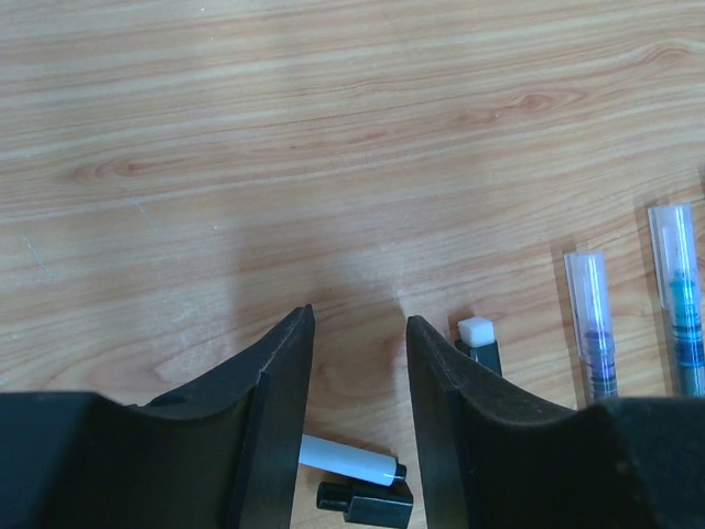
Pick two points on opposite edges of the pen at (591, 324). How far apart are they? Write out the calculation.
Actual size ≈ 1.3 cm
Edges: (574, 327), (610, 322)
Size in the image = sqrt((610 - 574)^2 + (327 - 322)^2) = 36 px
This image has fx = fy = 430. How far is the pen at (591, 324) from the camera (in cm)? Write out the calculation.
Depth = focal length * actual size / size in the image = 430 * 1.3 / 36 = 15.5 cm
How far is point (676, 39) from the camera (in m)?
0.172
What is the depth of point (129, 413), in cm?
4.1
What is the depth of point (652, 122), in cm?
17.2
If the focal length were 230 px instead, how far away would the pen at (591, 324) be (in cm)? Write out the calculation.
Depth = focal length * actual size / size in the image = 230 * 1.3 / 36 = 8.3 cm
